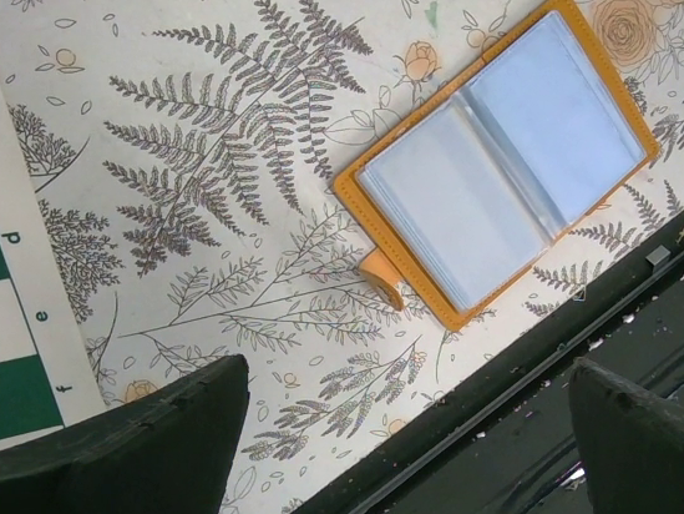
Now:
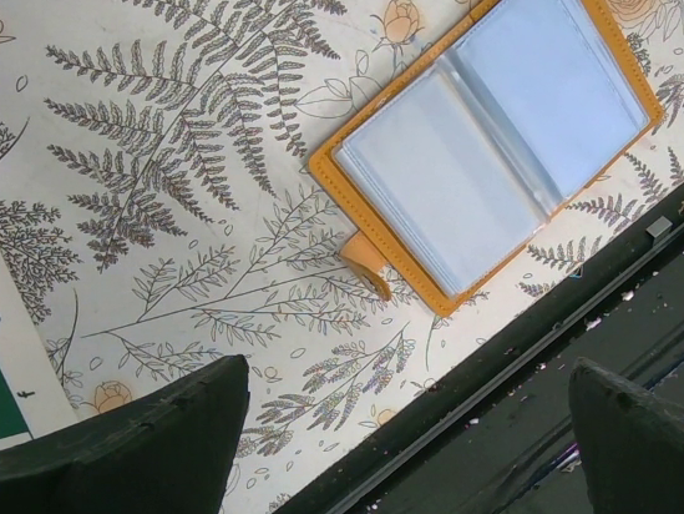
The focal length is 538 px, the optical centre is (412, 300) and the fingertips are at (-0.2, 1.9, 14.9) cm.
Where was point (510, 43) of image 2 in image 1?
[518, 82]
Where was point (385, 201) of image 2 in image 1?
[402, 220]
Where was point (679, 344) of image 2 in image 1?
[679, 368]
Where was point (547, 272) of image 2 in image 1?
[551, 293]
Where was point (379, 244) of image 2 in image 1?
[395, 260]
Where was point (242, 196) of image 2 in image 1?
[272, 212]
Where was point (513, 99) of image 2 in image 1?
[521, 131]
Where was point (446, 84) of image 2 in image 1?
[460, 117]
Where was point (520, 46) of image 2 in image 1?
[527, 86]
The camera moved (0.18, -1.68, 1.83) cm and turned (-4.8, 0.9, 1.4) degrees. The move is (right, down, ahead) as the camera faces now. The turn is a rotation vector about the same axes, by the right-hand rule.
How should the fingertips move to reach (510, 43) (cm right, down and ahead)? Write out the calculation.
In image 1: (518, 82)
Lens distortion: small
With the camera's turn undone = (518, 82) rotated by (4.8, -0.9, -1.4) degrees = (507, 26)
Disparity in y = 26 - 43 = -17 px
Pixels from centre = 26 - 300 = -274 px
Depth = (focal length * move down - pixels from centre * move ahead) / disparity = (538 * (-1.68) - (-274) * 1.83) / (-17) = (-903.84 - (-501.42)) / (-17) = -402.42 / (-17) = 23.7 cm
Right of the camera = (x - centre x) * depth / focal length = (510 - 412) * 23.7 / 538 = 4.3 cm
Down from the camera = (y - centre y) * depth / focal length = (43 - 300) * 23.7 / 538 = -11.3 cm
Offset = (right, down, depth) - fingertips = (4.3, -11.3, 23.7) - (-0.2, 1.9, 14.9) = (4.5, -13.2, 8.8) cm
Between the fingers? no
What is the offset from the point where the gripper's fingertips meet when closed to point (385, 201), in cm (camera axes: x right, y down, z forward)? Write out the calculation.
In image 1: (402, 220)
Lens distortion: small
With the camera's turn undone = (402, 220) rotated by (4.8, -0.9, -1.4) degrees = (391, 174)
Disparity in y = 174 - 201 = -27 px
Pixels from centre = 174 - 300 = -126 px
Depth = (focal length * move down - pixels from centre * move ahead) / disparity = (538 * (-1.68) - (-126) * 1.83) / (-27) = (-903.84 - (-230.58)) / (-27) = -673.26 / (-27) = 24.9 cm
Right of the camera = (x - centre x) * depth / focal length = (385 - 412) * 24.9 / 538 = -1.2 cm
Down from the camera = (y - centre y) * depth / focal length = (201 - 300) * 24.9 / 538 = -4.6 cm
Offset = (right, down, depth) - fingertips = (-1.2, -4.6, 24.9) - (-0.2, 1.9, 14.9) = (-1.0, -6.5, 10.0) cm
Between the fingers? no
